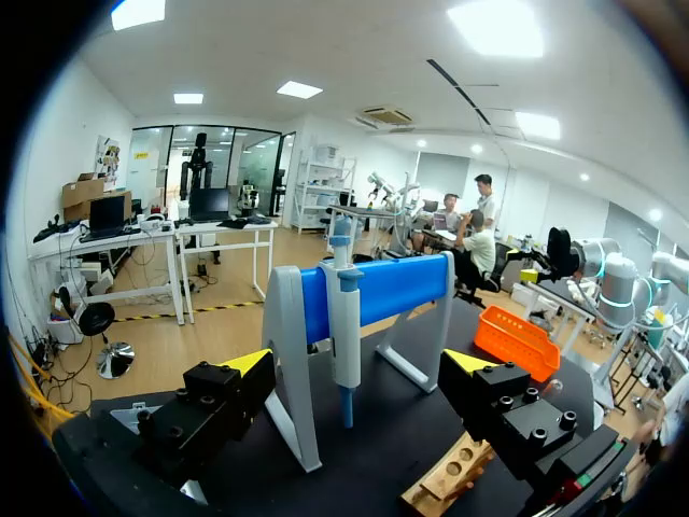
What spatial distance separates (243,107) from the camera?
11.232 ft

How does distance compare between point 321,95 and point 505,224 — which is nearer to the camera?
point 321,95

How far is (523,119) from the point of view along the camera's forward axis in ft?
6.042

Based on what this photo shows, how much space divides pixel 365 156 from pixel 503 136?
318.4 centimetres

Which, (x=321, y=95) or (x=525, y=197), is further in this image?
(x=525, y=197)

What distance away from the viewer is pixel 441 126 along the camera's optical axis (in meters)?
3.438

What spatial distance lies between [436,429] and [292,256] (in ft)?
10.193

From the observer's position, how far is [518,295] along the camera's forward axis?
9.717 feet

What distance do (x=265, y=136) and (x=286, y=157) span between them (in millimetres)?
841

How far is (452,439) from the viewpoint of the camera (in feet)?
0.957

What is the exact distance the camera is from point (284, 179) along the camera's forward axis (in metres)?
5.289

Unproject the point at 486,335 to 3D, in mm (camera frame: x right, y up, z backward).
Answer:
(364, -184, -546)

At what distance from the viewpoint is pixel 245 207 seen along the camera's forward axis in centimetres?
169.4

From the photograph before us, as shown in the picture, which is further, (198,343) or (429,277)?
(198,343)

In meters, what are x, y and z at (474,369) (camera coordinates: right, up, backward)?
(0.044, -0.038, -0.072)

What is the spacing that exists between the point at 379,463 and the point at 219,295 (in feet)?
6.985

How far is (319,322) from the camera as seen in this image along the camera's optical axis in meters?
0.210
